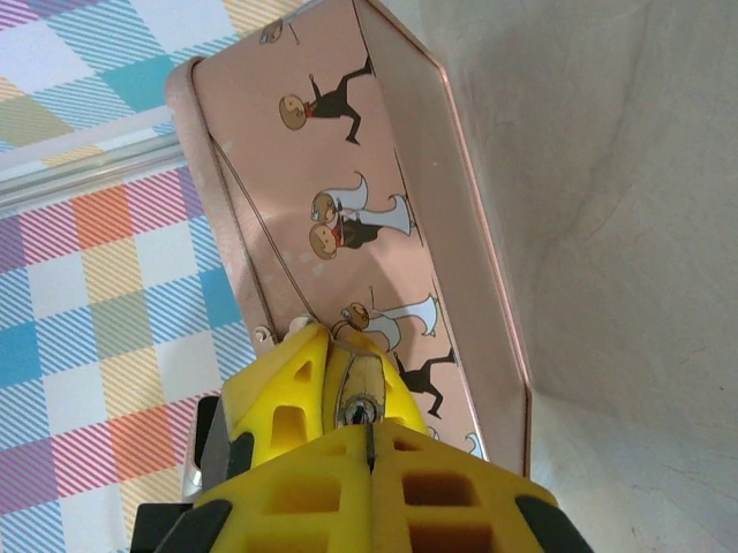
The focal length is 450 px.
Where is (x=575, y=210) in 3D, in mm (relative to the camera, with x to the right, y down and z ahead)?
(92, -29, 195)

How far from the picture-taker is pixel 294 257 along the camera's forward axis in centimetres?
17.2

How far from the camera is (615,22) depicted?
13.9 cm

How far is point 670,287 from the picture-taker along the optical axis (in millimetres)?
148

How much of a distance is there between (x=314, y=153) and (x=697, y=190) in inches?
4.71

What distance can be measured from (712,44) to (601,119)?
51mm

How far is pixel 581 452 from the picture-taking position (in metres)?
0.268

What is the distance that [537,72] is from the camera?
19.4 cm

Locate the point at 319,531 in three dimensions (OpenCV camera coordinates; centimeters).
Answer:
(-0.6, 3.3, 5.8)

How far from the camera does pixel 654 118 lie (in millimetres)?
134

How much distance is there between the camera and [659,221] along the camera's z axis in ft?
0.474

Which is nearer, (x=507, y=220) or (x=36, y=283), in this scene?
(x=507, y=220)

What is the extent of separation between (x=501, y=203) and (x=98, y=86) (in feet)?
1.789

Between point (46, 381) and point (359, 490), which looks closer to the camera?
point (359, 490)

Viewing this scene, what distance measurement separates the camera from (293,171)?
16.7 cm

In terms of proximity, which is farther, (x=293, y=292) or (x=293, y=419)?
(x=293, y=292)

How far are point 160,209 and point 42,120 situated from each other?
0.185 m
